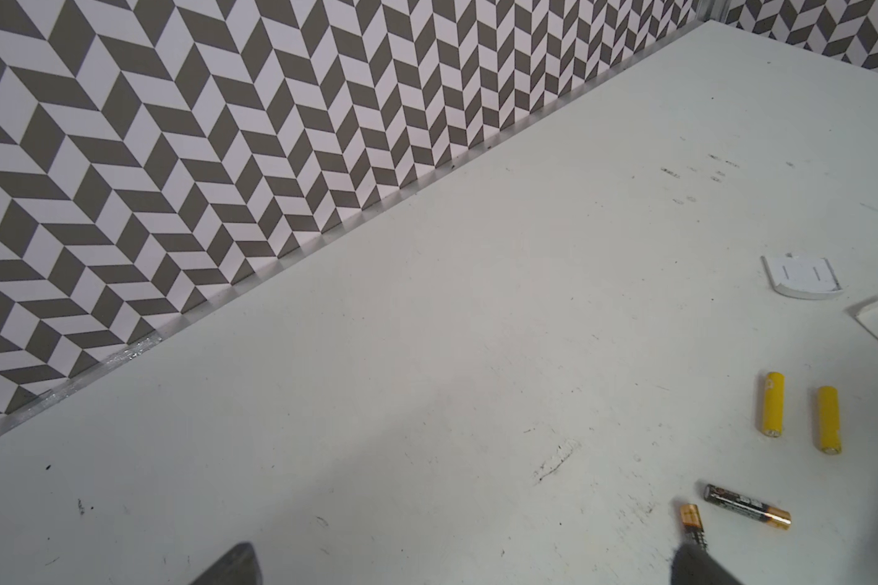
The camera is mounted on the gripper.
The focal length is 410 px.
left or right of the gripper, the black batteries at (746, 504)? right
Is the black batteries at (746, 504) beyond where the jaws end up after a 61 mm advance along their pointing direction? yes
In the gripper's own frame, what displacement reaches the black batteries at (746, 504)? right 172 mm; down 109 mm; forward 114 mm
